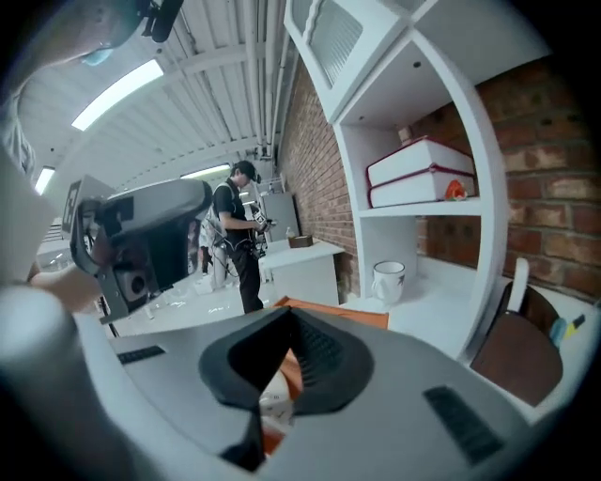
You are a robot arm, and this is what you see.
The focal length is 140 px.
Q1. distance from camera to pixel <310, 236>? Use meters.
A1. Roughly 1.372 meters from the viewpoint.

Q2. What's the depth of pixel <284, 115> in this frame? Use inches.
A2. Roughly 65.9 inches from the viewpoint.

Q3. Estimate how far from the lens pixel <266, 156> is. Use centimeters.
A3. About 283.9 centimeters from the camera.

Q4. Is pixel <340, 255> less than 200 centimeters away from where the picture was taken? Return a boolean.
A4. true

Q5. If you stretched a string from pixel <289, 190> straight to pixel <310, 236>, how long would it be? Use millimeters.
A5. The distance is about 1639 millimeters.

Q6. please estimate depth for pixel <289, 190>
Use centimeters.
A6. Estimated at 269.7 centimeters.

